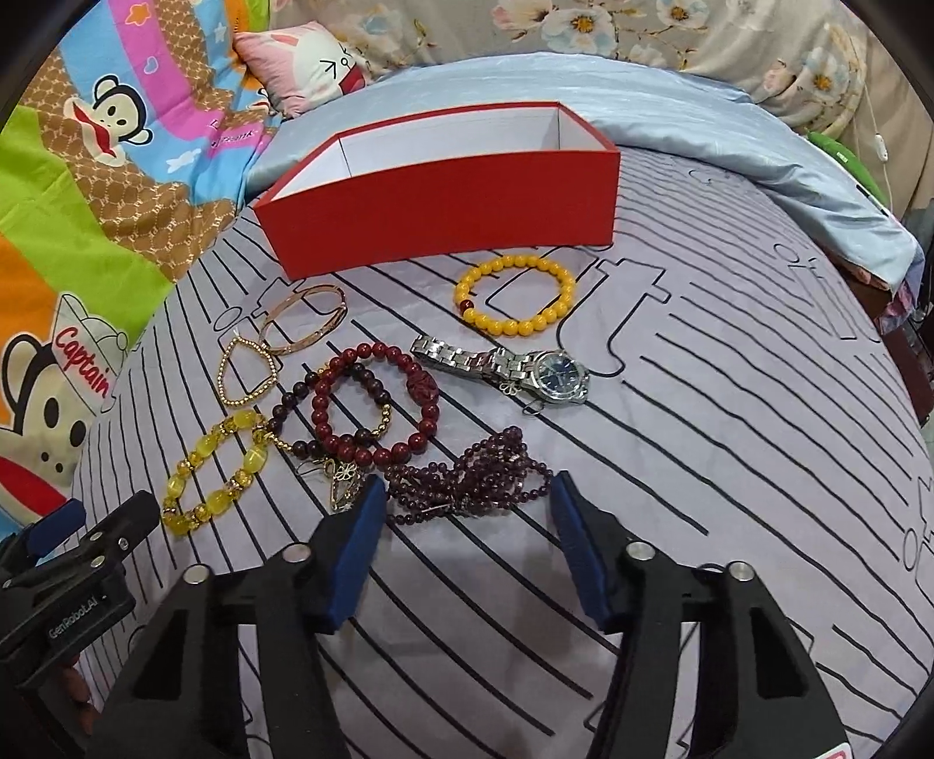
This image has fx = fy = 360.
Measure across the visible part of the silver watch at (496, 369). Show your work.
Real size ≈ 7.7 cm
Opposite edges: (421, 361), (588, 380)
Size in the image = √((588 - 421)² + (380 - 361)²) = 168 px
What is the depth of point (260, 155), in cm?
42.0
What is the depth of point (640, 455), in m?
0.13
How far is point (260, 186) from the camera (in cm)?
38.7
